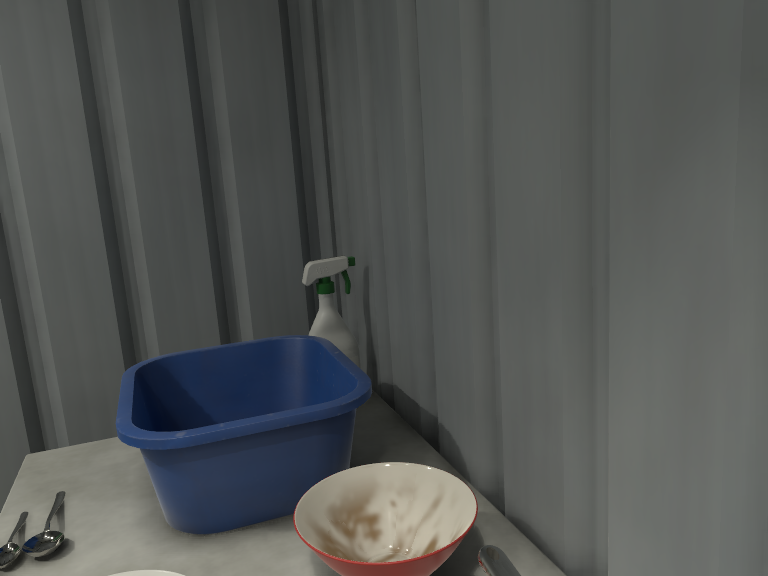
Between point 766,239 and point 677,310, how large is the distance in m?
0.083

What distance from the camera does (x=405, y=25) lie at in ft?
2.857

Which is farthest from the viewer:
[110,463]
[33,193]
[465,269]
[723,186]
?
[33,193]

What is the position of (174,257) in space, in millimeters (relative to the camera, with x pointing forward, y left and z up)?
(1221, 409, 60)

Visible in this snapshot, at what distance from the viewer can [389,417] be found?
107.9cm

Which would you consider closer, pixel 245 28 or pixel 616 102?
pixel 616 102

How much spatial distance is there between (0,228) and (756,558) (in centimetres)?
120.9

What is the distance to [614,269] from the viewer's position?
52.3cm

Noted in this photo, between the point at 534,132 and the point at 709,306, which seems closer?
the point at 709,306

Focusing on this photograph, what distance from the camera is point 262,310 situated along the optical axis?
1.299 metres

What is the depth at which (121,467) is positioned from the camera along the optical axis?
3.154 feet

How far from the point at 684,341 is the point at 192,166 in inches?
38.90

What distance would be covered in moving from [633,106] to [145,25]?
0.969 metres

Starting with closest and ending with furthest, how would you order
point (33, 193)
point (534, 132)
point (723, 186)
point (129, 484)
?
point (723, 186), point (534, 132), point (129, 484), point (33, 193)

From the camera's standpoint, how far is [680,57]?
1.415 feet

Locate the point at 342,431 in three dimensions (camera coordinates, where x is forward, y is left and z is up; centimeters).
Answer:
(79.6, 5.3, -18.3)

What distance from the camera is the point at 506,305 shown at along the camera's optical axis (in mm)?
697

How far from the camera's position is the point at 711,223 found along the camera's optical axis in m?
0.425

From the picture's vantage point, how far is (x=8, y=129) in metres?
1.095

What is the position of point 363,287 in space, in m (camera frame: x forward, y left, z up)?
(1.190, 0.039, 0.001)

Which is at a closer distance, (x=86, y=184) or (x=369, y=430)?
(x=369, y=430)

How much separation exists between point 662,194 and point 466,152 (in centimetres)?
31.1

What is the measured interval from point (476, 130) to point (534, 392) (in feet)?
1.003
